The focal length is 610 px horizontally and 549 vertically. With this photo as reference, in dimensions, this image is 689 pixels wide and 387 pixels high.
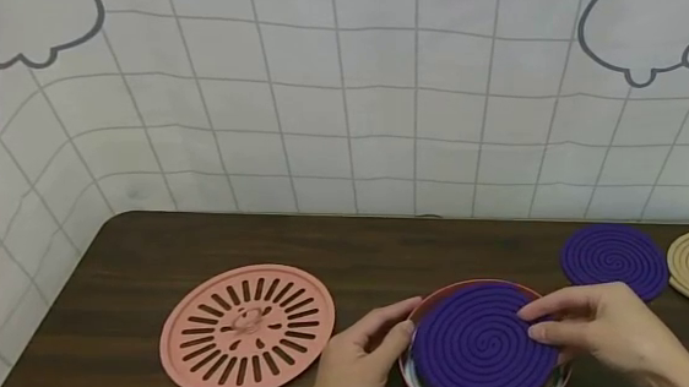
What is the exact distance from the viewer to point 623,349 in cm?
43.0

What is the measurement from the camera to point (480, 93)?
1.895ft

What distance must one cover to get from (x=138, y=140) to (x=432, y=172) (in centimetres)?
31.0

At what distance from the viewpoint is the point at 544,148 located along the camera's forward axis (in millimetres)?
620

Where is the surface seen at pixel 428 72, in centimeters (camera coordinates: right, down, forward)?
(7.8, -12.7, 57.1)

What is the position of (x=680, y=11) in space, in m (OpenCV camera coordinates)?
(0.281, -0.173, 0.466)

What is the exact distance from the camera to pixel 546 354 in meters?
0.491

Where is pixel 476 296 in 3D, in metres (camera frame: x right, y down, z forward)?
(0.120, 0.106, 0.552)

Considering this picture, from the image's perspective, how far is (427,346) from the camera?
0.535 m

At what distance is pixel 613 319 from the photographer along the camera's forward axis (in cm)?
44.3

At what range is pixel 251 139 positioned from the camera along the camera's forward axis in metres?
0.688

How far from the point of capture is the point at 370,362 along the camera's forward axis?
0.530m

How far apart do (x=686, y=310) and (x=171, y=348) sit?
20.51 inches

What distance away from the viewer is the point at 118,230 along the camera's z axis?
78.3 centimetres

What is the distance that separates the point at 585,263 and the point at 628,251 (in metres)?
0.057
